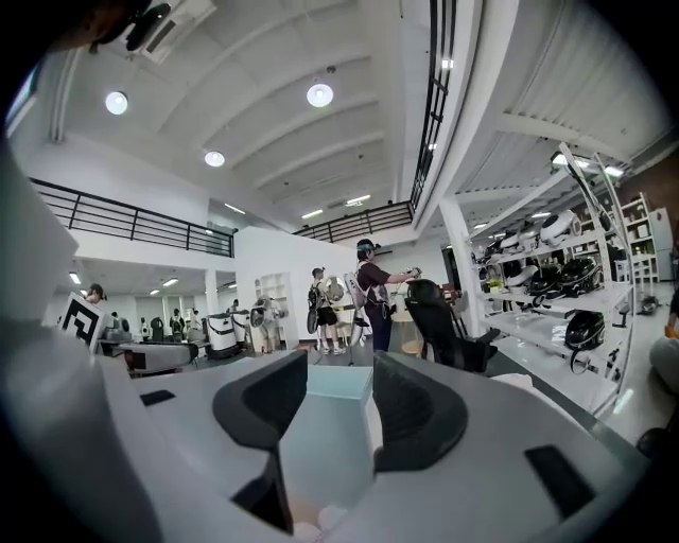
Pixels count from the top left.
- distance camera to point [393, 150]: 14.8 ft
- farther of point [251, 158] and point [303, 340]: Point [251, 158]
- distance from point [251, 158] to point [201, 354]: 20.4 ft
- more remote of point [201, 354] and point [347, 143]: Point [347, 143]
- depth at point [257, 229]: 14.2 ft
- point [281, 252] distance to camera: 13.2 ft
